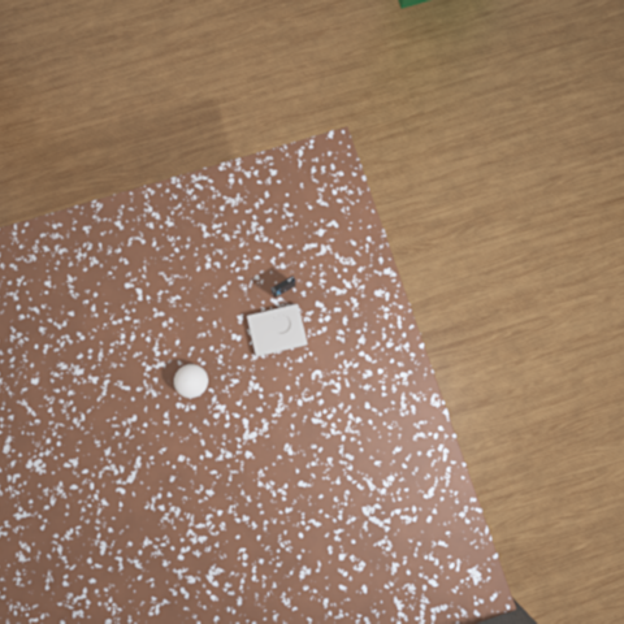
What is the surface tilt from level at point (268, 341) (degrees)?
0°
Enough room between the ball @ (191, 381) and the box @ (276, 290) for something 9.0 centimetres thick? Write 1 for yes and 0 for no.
1
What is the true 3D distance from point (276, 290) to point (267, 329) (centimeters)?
7.6 centimetres
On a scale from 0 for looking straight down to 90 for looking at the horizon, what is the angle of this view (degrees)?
8°
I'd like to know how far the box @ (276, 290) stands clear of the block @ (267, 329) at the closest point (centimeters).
2.3 centimetres
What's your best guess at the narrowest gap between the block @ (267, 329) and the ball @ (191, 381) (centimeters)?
9.1 centimetres
